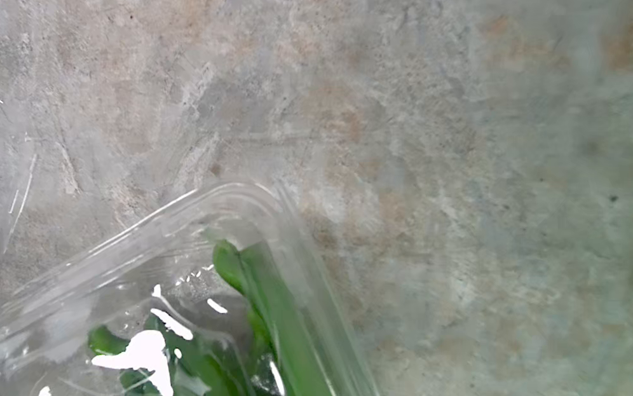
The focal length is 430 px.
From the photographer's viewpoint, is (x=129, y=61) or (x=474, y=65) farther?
(x=129, y=61)

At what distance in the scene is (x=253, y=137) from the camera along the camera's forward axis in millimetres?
172

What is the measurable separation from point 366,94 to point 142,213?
108 mm

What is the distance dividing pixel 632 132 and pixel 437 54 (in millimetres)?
59

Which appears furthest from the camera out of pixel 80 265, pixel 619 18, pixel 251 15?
pixel 80 265

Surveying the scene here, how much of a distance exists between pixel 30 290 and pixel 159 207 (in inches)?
3.70

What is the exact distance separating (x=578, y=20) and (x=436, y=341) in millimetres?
104

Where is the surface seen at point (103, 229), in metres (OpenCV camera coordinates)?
(-0.103, 0.014, 0.191)

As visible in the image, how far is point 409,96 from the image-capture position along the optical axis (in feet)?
0.522

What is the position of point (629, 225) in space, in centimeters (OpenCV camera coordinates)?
(9.2, 0.9, 14.7)

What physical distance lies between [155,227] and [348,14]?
11.3 centimetres

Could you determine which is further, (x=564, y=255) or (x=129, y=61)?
(x=129, y=61)

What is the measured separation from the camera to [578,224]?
0.491 ft

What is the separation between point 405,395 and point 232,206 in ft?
0.313

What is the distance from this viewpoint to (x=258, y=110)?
0.171 metres

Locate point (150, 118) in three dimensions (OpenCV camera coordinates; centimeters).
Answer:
(-7.4, -3.3, 18.3)

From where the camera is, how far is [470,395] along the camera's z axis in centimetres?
15.8

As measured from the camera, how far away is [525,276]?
0.503 ft

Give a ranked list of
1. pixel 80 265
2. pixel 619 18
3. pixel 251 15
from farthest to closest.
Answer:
pixel 80 265 → pixel 251 15 → pixel 619 18

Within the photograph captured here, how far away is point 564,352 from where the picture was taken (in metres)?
0.152

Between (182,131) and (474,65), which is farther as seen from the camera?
(182,131)

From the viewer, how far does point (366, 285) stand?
0.165 m

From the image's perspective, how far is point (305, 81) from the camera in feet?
0.547
